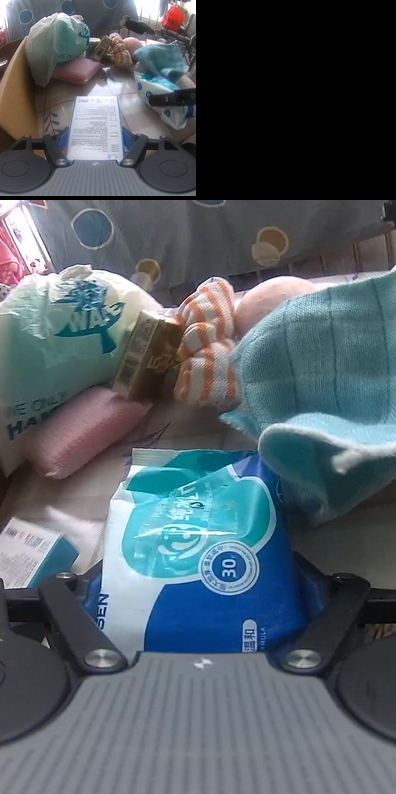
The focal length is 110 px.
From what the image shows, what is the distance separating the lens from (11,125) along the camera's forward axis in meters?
0.088

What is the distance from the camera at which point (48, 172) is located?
46mm

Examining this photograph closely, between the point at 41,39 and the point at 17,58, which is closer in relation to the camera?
the point at 17,58

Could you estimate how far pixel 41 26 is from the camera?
7.91 inches

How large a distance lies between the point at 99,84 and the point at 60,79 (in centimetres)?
9.9

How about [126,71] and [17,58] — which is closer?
[17,58]

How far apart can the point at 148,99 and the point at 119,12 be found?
155.9 centimetres

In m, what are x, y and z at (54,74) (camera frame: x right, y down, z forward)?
(-0.101, -0.057, 0.248)

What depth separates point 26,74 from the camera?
20.5cm

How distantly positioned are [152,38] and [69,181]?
1560mm

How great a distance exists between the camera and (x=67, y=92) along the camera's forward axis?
24.4 centimetres

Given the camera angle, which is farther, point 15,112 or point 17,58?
point 17,58

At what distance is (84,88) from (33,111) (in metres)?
0.122

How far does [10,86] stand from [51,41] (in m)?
0.138

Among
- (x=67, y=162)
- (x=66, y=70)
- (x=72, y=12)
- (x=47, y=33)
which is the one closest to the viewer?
(x=67, y=162)

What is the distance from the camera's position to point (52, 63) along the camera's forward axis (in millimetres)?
218

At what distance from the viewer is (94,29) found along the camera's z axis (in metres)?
1.317

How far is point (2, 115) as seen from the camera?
0.076 m

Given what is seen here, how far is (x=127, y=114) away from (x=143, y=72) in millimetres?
94

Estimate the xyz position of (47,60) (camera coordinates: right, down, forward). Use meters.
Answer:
(-0.109, -0.083, 0.216)

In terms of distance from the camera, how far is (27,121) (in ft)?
0.484

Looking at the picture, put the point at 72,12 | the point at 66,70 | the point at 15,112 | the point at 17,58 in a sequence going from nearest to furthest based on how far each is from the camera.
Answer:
the point at 15,112 → the point at 17,58 → the point at 66,70 → the point at 72,12

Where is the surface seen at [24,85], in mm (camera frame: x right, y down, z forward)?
(-136, -24, 178)
